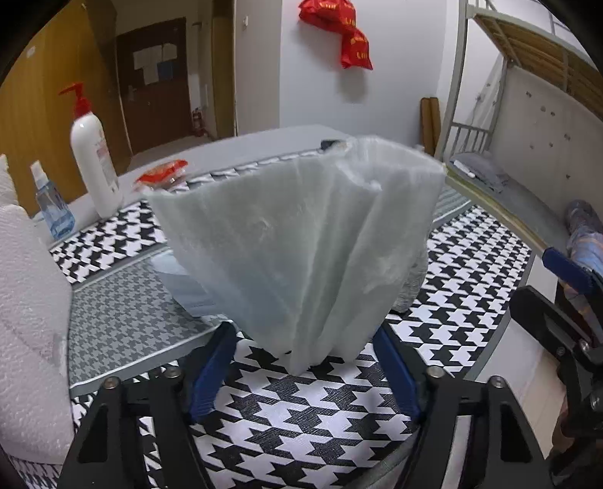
Question: From this vantage point, how far off is the surface at <293, 381> (m)? Digits only.
Answer: 0.12

Question: From the camera's viewpoint, is the surface at <418, 350> closer in than the surface at <434, 379>? Yes or no?
Answer: no

Question: How far into the scene is the surface at <414, 345>, counting from the camera (m)? Digits only.
Answer: 0.14

Question: How far back from the lens is the surface at <293, 134> (m)? Digits only.
Answer: 0.46

Question: Depth reading at the surface at <200, 249> (m)? Digits only.
Answer: 0.07

Question: what is distance between the surface at <293, 134> and the surface at <434, 379>
In m, please. Digits only.
Answer: 0.49

Question: What's the distance to the surface at <132, 133> from the camera position (m)? Digits only.
Answer: 2.54

Question: Can you measure the surface at <418, 350> to the surface at <293, 381> (m)? Digits only.
Answer: 0.09

